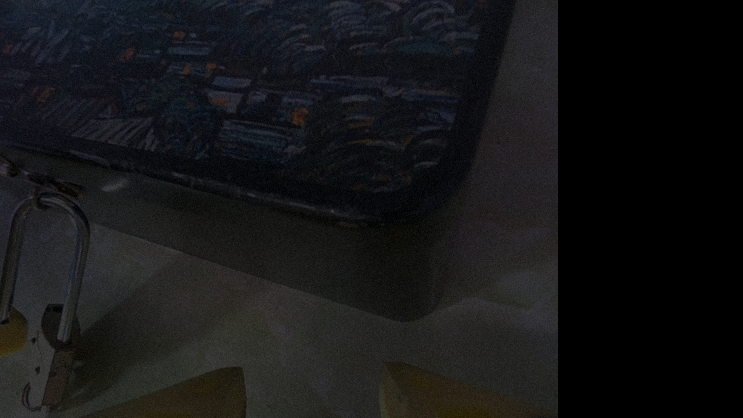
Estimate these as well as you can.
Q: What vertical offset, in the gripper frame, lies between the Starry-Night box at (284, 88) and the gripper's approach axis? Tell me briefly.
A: Estimate: 0.067 meters up.
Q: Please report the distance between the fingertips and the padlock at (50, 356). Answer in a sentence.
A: The gap is 0.103 meters.
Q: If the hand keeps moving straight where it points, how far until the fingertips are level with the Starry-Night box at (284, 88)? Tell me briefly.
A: About 0.011 meters along the axis.
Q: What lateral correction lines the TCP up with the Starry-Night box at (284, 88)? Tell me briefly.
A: Best guess: 0.006 meters to the left.
